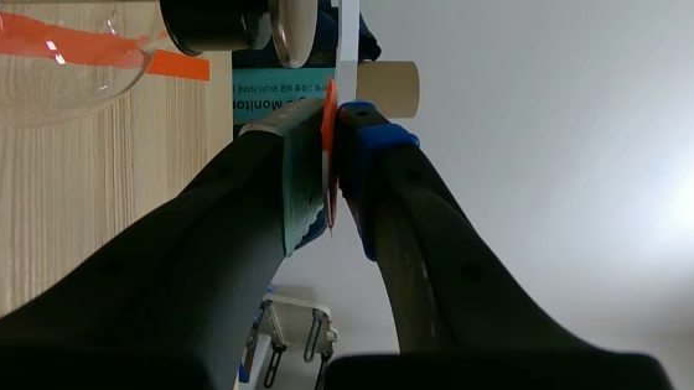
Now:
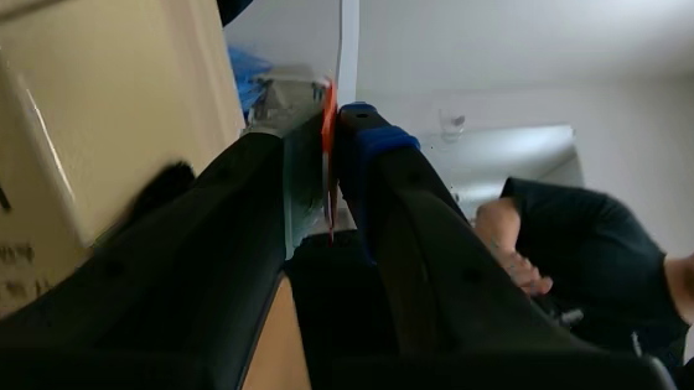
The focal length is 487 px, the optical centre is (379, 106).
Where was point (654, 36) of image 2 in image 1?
[682, 292]
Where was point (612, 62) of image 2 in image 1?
[638, 315]
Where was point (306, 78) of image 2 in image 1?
[307, 303]
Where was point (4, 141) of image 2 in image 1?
out of view
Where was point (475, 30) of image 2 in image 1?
hidden
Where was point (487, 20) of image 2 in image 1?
[504, 261]
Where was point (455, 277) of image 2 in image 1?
on the gripper
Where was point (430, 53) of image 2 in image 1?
hidden
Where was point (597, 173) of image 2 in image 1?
out of view
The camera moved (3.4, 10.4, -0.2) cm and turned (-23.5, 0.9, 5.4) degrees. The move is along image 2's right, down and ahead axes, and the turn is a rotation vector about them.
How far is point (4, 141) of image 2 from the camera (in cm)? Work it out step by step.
In image 1: out of view, so can't triangulate
Depth by eye ≈ 14.2 cm
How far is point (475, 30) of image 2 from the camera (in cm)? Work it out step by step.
In image 1: hidden, so can't triangulate
Depth by eye ≈ 201.0 cm
